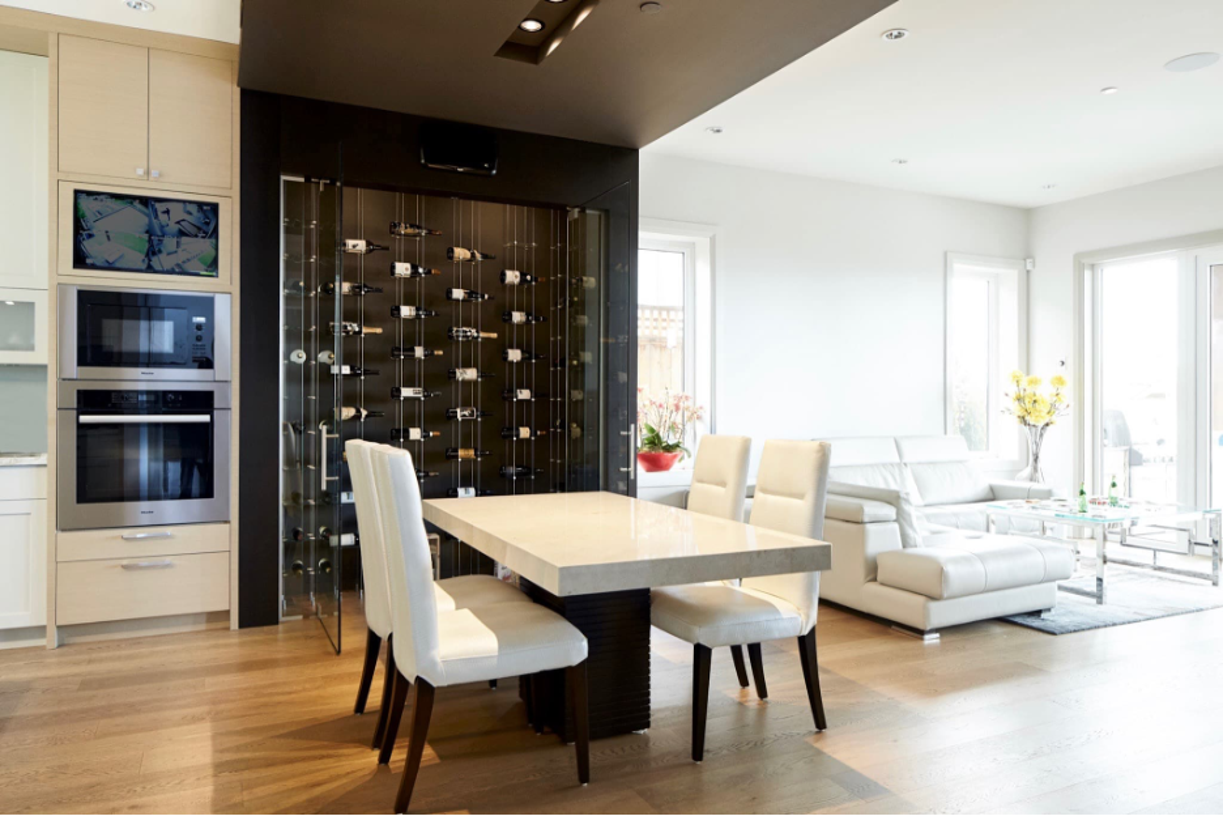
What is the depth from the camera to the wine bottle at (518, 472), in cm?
496.5
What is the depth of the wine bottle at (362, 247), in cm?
452.7
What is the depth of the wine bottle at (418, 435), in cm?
476.2
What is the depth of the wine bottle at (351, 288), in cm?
455.1
